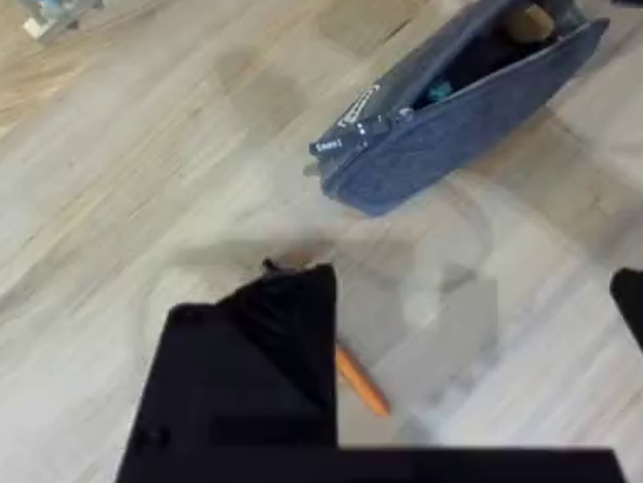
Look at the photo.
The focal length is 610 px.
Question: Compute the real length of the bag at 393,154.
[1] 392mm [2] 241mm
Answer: 2

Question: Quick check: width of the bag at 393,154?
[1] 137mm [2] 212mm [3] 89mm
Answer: 3

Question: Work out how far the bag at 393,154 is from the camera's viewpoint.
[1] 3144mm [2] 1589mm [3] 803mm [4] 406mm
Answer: 4

